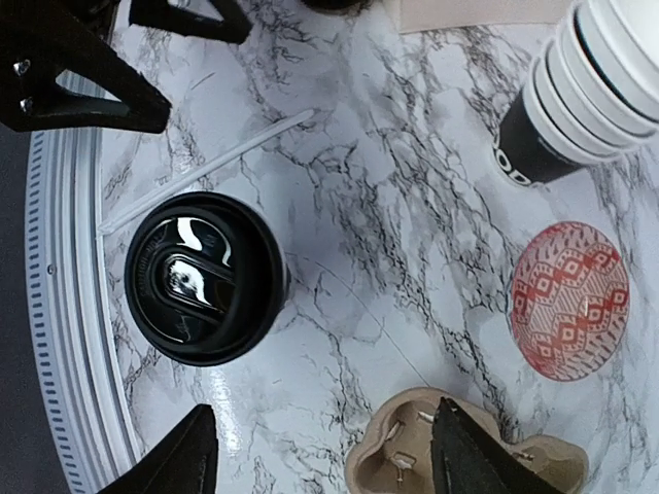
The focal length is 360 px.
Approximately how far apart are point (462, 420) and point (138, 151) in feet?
1.127

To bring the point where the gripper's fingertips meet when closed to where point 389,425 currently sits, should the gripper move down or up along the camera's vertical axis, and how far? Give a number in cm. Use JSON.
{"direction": "down", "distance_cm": 7.9}

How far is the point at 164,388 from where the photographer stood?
0.274 metres

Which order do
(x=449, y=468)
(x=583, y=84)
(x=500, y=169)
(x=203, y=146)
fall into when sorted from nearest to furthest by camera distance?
(x=449, y=468) → (x=583, y=84) → (x=500, y=169) → (x=203, y=146)

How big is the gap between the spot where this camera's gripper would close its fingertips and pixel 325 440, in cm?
19.8

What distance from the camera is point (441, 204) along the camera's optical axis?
0.282 meters

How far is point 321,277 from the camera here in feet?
0.918

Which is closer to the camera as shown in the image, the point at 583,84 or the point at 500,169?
the point at 583,84

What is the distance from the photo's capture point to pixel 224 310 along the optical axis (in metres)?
0.150

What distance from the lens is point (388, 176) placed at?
0.947 feet

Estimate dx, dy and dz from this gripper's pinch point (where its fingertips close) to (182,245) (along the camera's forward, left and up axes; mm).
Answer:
(63, 65, 52)

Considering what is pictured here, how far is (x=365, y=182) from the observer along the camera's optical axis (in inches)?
11.37

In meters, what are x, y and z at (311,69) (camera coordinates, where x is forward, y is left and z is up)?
(0.309, 0.009, 0.167)

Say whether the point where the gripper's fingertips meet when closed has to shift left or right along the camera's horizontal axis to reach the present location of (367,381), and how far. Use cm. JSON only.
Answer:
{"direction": "right", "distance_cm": 3.5}

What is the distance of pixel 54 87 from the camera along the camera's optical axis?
4.30 inches

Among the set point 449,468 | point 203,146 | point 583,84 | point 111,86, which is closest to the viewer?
point 449,468

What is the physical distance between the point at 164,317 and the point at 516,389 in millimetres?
276

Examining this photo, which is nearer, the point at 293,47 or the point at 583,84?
the point at 583,84

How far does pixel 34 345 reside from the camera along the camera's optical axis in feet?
0.955

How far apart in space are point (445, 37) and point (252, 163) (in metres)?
0.235

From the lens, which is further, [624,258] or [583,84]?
[624,258]

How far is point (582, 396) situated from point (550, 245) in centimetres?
15.5

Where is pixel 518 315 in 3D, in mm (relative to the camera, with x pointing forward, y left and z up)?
(221, -139, -50)

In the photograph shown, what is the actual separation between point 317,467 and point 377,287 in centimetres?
16.1

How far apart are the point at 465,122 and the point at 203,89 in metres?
0.252

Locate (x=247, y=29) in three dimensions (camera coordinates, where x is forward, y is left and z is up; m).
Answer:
(0.157, 0.038, 0.111)

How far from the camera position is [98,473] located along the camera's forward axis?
0.267m
